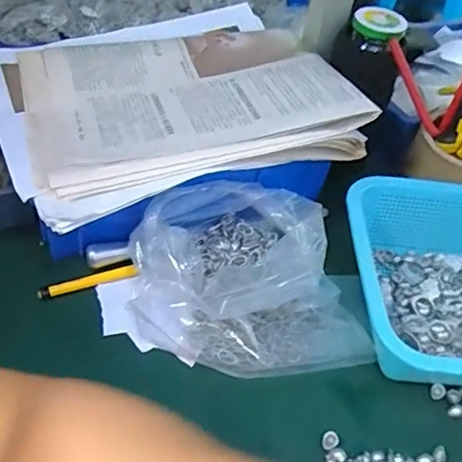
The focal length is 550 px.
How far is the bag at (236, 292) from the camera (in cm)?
45.1
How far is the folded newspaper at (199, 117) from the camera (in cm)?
49.6
